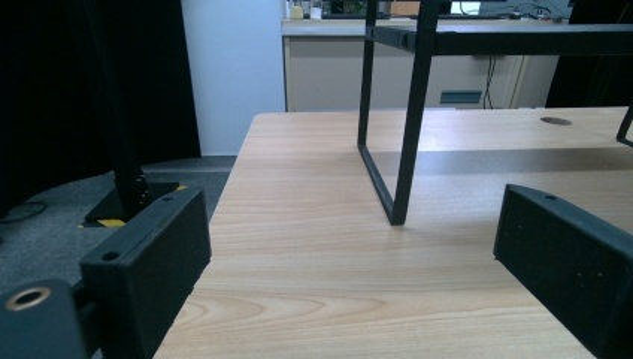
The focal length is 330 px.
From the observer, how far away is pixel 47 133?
1.39 meters

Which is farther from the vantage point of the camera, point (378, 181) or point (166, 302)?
point (378, 181)

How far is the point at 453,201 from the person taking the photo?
32.6 centimetres

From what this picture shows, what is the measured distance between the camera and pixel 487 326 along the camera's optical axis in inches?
7.44

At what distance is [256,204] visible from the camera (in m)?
0.32

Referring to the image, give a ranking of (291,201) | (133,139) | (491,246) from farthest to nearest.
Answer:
1. (133,139)
2. (291,201)
3. (491,246)

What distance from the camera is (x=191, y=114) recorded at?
1496mm

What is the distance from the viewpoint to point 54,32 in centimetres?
125.2

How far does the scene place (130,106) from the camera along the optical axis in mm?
1429

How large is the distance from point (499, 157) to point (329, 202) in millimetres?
263

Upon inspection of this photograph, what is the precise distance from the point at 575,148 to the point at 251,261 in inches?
19.31

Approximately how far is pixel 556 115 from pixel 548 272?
701mm

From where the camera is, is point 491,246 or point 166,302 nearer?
point 166,302

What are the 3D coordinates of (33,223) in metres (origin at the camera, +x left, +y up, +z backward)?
(1.168, -0.180, -1.326)

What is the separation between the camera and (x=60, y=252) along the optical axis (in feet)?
3.81

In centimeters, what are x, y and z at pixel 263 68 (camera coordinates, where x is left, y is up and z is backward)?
(25.7, 54.1, -156.8)

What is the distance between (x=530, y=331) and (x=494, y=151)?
32.1 cm

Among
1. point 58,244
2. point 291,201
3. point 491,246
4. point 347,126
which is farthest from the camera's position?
point 58,244

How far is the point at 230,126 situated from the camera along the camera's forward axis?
1.68m

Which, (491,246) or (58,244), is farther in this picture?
(58,244)

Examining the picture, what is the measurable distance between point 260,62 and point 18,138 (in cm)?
104.3

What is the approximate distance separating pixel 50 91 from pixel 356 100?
52.93 inches

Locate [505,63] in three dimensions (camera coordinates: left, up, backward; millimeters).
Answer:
(-957, 589, -1632)
